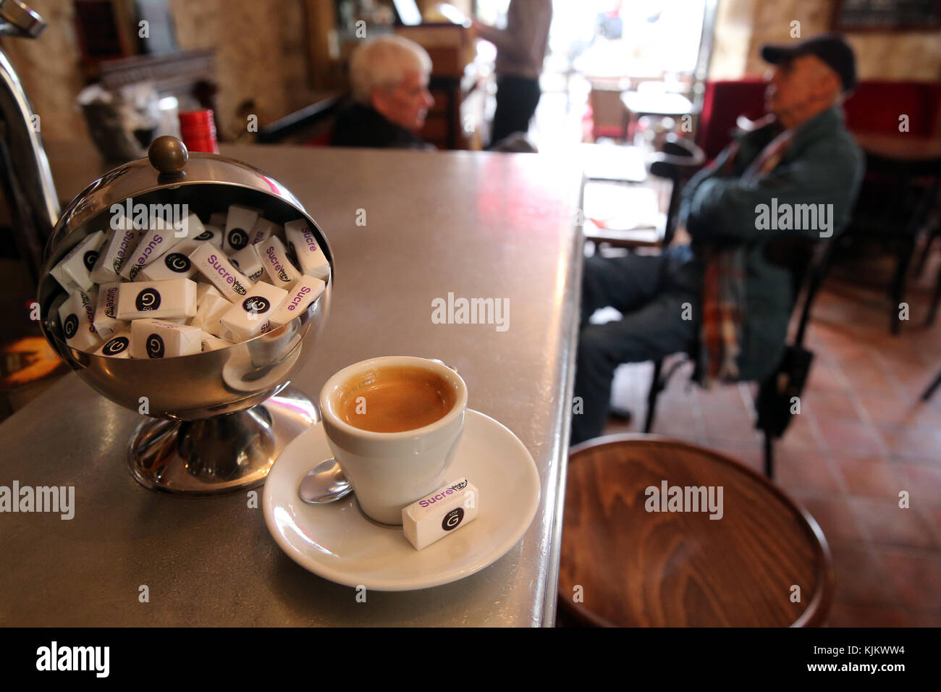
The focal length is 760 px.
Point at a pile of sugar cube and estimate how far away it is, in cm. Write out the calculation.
Position in the image: (187, 284)
Endpoints: (53, 306), (326, 260)
Apparent size = sqrt((326 - 53)**2 + (306 - 260)**2) = 277 px
Real size ~ 13.3 cm
Depth = focal length * real size / apparent size = 760 * 13.3 / 277 = 36.5 cm
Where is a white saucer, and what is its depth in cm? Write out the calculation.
Position in the image: (389, 546)
Endpoints: (270, 531), (537, 497)
Apparent size = sqrt((537 - 270)**2 + (531 - 497)**2) = 269 px
Real size ~ 12.5 cm
Depth = focal length * real size / apparent size = 760 * 12.5 / 269 = 35.3 cm
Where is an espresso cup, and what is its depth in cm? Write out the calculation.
Position in the image: (394, 429)
Endpoints: (382, 522), (404, 356)
Apparent size = sqrt((404 - 382)**2 + (522 - 356)**2) = 167 px
Real size ~ 7.8 cm
Depth = focal length * real size / apparent size = 760 * 7.8 / 167 = 35.5 cm
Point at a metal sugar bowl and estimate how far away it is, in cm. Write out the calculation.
Position in the image: (208, 385)
Endpoints: (157, 140), (228, 490)
Apparent size = sqrt((228 - 157)**2 + (490 - 140)**2) = 357 px
Real size ~ 17.3 cm
Depth = focal length * real size / apparent size = 760 * 17.3 / 357 = 36.8 cm
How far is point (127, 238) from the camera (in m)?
0.376
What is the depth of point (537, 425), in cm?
43.7
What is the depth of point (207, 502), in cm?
38.7
